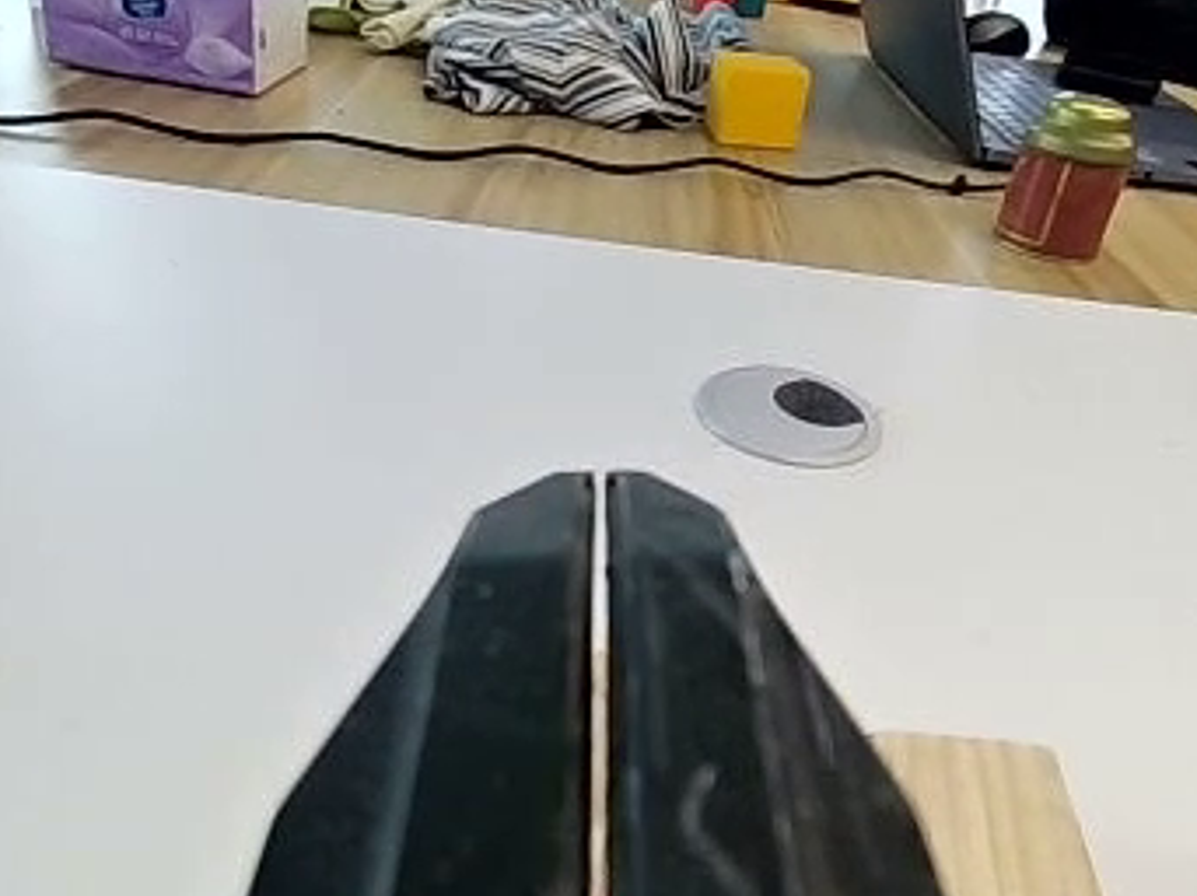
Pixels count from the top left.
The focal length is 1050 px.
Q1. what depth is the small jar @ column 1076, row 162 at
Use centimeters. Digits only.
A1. 50.0

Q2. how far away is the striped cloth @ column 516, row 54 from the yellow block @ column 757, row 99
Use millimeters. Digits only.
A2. 146

